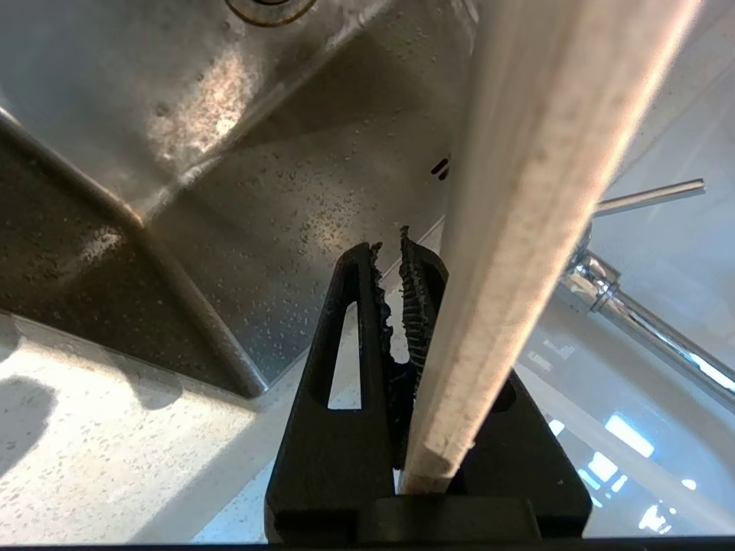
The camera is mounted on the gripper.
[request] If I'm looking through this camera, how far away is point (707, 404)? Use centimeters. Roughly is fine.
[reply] 41 centimeters.
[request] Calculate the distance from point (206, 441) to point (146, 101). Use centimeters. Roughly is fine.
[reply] 25 centimeters.
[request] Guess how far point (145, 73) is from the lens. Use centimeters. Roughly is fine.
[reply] 34 centimeters.
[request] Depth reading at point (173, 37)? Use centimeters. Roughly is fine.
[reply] 34 centimeters.
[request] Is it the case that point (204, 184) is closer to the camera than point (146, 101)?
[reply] Nope.
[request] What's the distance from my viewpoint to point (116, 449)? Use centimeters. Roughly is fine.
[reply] 25 centimeters.
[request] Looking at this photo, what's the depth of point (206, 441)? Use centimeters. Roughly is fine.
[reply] 31 centimeters.
